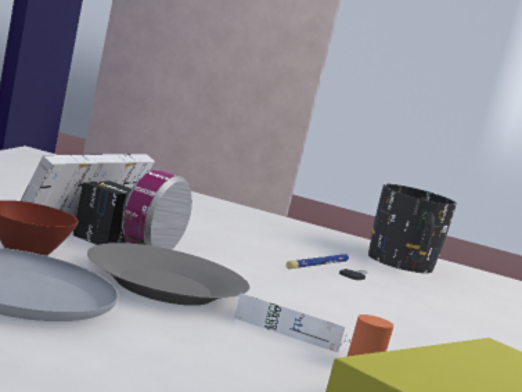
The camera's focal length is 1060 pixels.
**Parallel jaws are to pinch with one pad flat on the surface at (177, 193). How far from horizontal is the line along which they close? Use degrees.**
0°

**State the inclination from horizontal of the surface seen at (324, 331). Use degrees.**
90°

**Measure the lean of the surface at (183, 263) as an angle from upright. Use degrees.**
65°

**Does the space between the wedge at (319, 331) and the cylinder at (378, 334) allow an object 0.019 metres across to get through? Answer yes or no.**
no

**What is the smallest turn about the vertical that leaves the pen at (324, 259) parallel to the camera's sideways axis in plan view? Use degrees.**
56°

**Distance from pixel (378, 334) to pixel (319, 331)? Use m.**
0.062 metres

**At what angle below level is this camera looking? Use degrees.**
10°

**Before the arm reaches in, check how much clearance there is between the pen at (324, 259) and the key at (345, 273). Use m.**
0.024 metres

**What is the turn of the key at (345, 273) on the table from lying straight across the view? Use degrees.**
60°

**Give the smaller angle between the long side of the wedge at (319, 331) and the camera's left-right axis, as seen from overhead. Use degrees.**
19°

